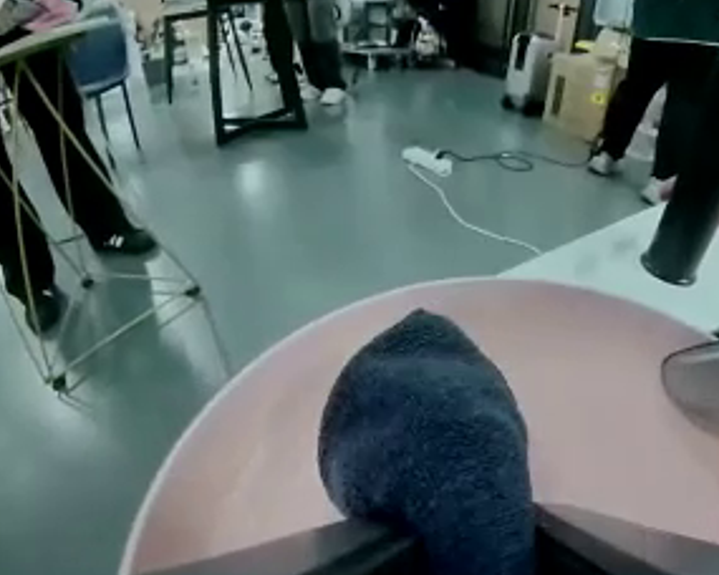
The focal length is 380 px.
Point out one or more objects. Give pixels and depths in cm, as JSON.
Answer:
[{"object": "dark cloth", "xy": [425, 424], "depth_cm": 9.6}]

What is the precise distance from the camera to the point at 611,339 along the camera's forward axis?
15.5 centimetres

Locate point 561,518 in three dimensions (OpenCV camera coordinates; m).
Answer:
(0.049, 0.061, 0.079)

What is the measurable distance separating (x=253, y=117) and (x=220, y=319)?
1629 millimetres

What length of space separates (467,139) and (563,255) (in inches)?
77.72

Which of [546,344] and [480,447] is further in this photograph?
[546,344]

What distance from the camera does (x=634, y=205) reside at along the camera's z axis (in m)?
1.369

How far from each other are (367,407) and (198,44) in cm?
452.1

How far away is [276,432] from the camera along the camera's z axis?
13.9cm

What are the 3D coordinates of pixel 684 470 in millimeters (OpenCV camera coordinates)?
(143, 85, 120)

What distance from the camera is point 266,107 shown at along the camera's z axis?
2435mm

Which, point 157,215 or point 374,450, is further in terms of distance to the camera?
point 157,215

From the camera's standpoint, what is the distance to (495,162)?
5.653 ft

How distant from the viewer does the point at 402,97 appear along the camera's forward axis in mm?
2722

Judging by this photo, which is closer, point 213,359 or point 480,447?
point 480,447

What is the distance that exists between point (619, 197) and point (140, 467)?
1886 millimetres

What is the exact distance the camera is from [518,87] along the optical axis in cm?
240.3

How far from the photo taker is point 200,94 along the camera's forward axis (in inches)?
124.46
